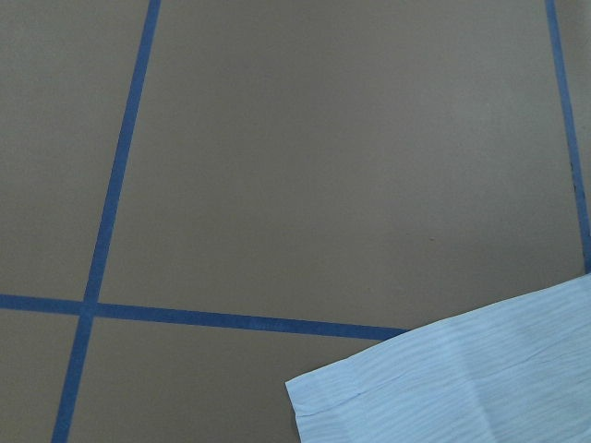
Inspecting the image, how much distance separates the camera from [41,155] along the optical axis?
33.3 centimetres

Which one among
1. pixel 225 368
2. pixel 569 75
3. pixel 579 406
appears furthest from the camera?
pixel 569 75

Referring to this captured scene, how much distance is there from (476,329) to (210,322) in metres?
0.204

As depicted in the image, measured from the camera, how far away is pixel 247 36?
392 mm

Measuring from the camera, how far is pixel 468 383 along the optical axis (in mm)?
319

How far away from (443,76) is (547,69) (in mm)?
112

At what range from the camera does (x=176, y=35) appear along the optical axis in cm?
38.3

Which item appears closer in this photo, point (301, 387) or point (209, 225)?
point (301, 387)

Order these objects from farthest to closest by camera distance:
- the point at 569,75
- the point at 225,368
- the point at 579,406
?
the point at 569,75 > the point at 579,406 > the point at 225,368

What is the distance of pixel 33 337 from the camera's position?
0.963ft

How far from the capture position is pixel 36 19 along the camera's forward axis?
14.57 inches

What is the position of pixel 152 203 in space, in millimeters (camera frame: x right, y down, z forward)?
(-111, -16, 333)

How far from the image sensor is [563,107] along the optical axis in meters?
0.413

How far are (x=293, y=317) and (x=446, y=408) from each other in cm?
12.8

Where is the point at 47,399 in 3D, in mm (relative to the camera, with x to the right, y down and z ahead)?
(-165, 116, 283)

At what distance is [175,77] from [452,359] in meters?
0.321

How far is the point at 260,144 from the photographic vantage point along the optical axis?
36.0 cm

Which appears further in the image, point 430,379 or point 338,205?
point 338,205

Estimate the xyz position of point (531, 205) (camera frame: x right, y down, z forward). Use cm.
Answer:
(20.6, -1.6, 37.5)

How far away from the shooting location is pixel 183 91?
366mm

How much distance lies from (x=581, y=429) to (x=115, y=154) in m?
0.414

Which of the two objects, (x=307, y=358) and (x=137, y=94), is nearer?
(x=307, y=358)

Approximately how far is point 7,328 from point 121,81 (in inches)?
8.26
